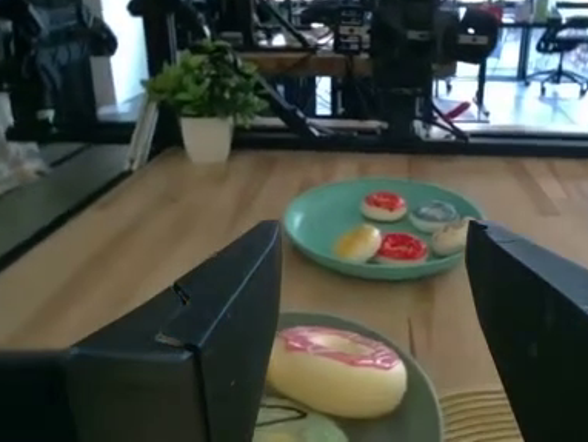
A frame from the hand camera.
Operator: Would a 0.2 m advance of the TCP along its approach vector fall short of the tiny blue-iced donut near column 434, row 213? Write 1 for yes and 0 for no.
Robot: 1
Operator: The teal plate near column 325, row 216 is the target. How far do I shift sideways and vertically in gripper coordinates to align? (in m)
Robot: left 0.02 m, down 0.19 m
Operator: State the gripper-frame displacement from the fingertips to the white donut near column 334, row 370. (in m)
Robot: left 0.01 m, down 0.14 m, forward 0.11 m
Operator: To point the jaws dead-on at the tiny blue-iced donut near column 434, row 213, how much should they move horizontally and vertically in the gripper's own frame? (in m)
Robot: right 0.09 m, down 0.17 m
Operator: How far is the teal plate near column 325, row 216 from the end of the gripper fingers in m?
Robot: 0.43 m
